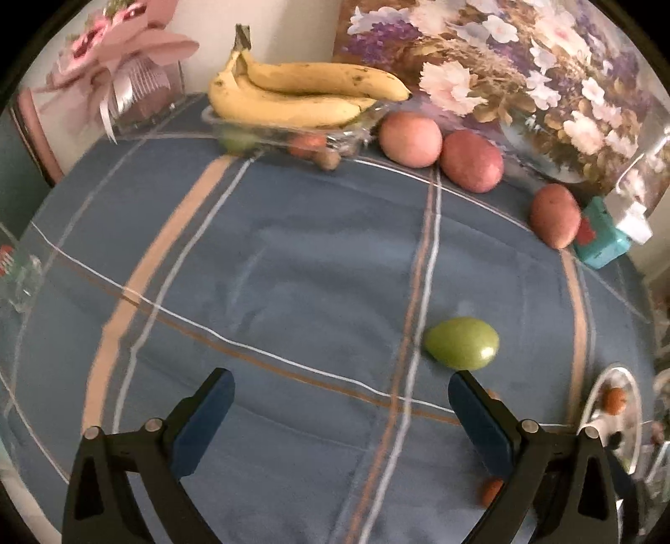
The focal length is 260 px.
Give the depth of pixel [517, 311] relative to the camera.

Around 193 millimetres.

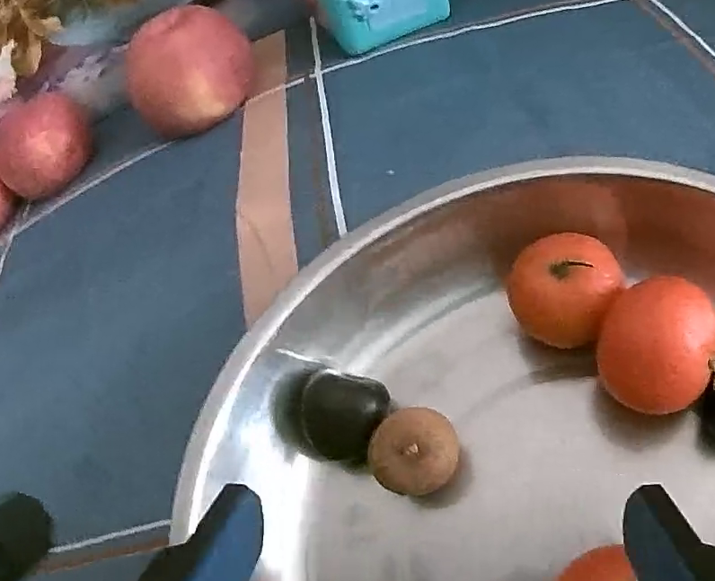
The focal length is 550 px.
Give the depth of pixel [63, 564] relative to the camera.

Around 185 millimetres.

